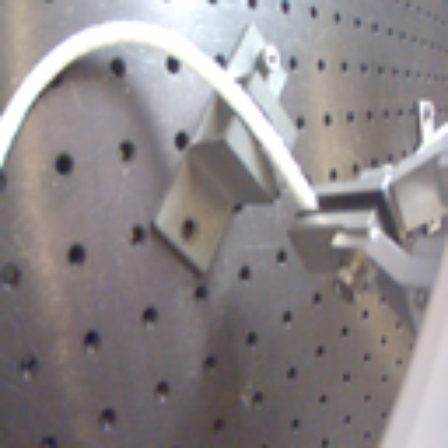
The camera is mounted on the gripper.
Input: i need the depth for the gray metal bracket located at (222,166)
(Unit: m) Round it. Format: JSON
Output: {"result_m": 0.15}
